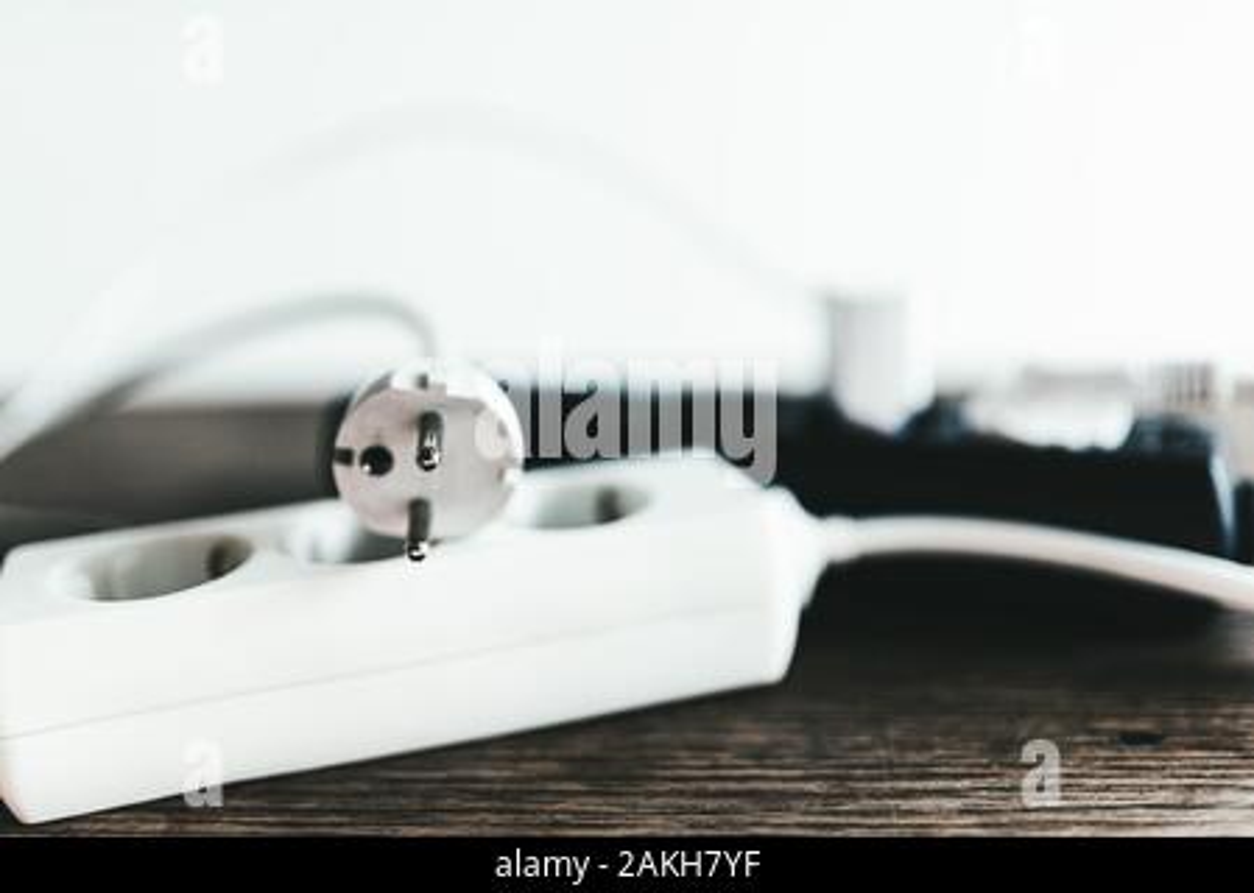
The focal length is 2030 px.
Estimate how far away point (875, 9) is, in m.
0.57
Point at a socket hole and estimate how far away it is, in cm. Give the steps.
Position in the image: (163, 567)
Edge pixels: (76, 587), (249, 548)
Span in the image = √((249 - 76)² + (587 - 548)²) = 177 px
Real span ≈ 3.7 cm
Depth = focal length · real span / span in the image = 2030 · 3.7 / 177 = 42.4 cm
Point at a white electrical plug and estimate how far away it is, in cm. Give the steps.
Position in the image: (428, 453)
Edge pixels: (356, 512), (504, 392)
Span in the image = √((504 - 356)² + (512 - 392)²) = 191 px
Real span ≈ 3.7 cm
Depth = focal length · real span / span in the image = 2030 · 3.7 / 191 = 39.3 cm
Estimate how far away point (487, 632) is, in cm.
40.5
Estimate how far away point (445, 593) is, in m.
0.40
